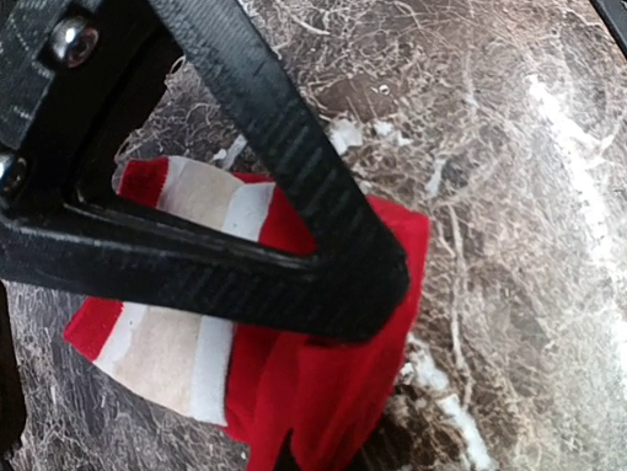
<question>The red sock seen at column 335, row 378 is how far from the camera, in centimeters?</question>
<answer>approximately 7.6 centimeters</answer>
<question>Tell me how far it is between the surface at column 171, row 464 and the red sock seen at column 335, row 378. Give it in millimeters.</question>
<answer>approximately 100 millimeters</answer>
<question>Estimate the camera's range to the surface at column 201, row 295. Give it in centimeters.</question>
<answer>approximately 6.2 centimeters</answer>
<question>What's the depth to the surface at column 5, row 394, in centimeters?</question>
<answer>approximately 8.5 centimeters</answer>
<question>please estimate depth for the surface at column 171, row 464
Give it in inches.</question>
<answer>approximately 5.3 inches</answer>
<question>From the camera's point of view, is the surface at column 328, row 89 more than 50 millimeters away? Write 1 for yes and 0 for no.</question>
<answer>1</answer>
